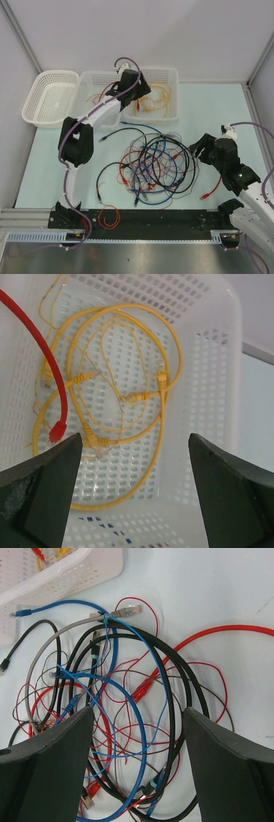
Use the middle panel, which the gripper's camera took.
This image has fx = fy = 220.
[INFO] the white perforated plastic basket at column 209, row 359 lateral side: Right.
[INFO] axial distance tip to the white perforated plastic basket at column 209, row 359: 17 cm.
